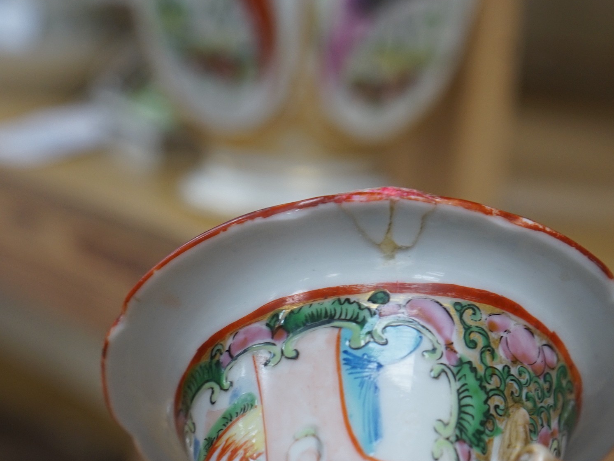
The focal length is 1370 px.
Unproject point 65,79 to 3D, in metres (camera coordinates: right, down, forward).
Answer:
(-0.19, -0.12, 1.12)

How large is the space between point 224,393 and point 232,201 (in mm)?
420

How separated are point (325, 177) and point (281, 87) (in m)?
0.07

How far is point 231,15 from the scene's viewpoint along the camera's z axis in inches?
27.7

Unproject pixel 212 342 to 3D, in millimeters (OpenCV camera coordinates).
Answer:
(-24, 29, 355)

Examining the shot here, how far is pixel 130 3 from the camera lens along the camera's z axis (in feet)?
3.75

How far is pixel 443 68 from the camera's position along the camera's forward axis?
744 millimetres

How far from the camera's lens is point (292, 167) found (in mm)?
758

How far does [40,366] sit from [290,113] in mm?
1135

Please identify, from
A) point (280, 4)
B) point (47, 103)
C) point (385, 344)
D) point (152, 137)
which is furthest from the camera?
point (47, 103)

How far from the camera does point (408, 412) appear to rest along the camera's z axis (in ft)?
1.06

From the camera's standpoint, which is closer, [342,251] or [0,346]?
[342,251]

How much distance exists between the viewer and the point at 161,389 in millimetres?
373

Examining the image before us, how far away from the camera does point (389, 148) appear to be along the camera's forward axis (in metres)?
0.78

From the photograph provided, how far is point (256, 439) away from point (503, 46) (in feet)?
1.53

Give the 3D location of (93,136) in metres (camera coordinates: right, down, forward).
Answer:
(-0.14, -0.06, 0.94)

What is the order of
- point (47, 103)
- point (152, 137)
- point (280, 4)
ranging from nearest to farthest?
1. point (280, 4)
2. point (152, 137)
3. point (47, 103)

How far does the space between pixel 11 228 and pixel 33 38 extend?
0.90 feet

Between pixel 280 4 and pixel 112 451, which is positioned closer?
pixel 280 4

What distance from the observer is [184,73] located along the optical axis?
743mm

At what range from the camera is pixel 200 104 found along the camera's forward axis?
2.44 ft

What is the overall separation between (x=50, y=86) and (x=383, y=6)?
48 cm

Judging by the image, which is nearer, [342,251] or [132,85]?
[342,251]
